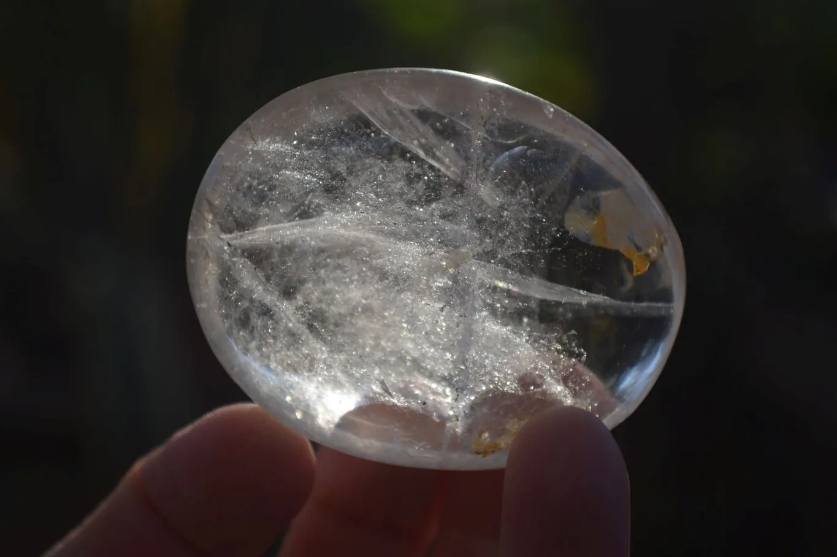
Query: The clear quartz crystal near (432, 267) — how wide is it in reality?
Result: 6.5 cm
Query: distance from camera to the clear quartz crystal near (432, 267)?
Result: 12.0 cm
